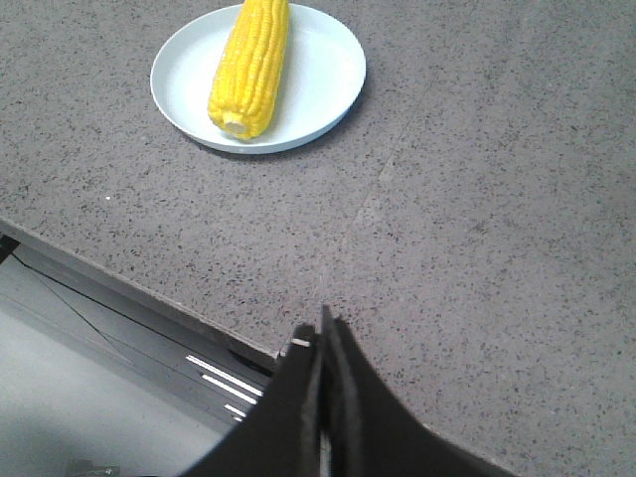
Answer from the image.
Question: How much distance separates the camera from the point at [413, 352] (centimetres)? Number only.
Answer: 30.4

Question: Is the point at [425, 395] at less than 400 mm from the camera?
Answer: yes

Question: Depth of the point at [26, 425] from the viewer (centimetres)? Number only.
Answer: 103.5

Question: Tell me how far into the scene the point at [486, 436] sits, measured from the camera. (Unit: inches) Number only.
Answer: 10.9

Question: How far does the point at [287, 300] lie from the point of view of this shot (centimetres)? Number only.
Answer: 32.5

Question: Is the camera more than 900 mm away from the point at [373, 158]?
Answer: no

